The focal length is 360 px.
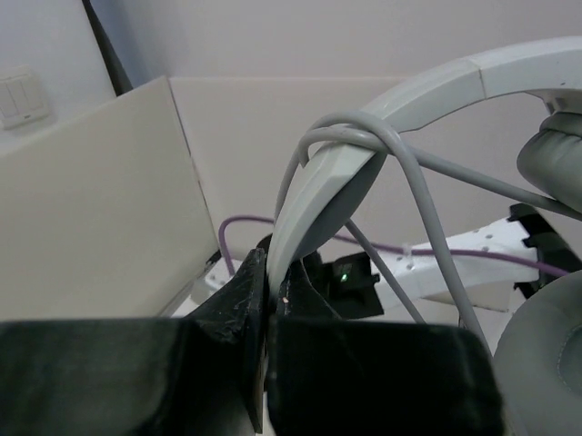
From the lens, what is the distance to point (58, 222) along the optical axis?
667 millimetres

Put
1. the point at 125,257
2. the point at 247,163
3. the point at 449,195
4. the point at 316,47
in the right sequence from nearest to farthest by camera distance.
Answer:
the point at 316,47
the point at 449,195
the point at 125,257
the point at 247,163

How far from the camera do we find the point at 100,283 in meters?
0.778

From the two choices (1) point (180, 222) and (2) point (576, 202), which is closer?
(2) point (576, 202)

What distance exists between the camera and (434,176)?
2.383ft

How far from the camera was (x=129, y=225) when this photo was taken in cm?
82.3

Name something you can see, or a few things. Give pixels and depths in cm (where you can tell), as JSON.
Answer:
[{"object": "cable", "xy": [427, 209]}, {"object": "headband", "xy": [436, 90], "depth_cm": 9.2}]

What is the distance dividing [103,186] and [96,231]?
9.5 cm

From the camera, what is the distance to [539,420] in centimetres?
13.9

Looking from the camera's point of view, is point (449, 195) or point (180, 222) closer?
point (449, 195)

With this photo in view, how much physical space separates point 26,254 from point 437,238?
2.393ft

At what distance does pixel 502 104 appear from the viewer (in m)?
0.592

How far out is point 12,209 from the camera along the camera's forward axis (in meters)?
0.591

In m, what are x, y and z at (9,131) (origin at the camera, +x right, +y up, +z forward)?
(-0.484, 0.155, 0.607)

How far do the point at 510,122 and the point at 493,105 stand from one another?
4.1 centimetres

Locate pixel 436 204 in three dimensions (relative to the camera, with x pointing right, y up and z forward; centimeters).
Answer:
(31.1, 3.5, 75.9)

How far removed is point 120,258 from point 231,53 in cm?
51.9

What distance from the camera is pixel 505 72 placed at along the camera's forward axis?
0.294 feet
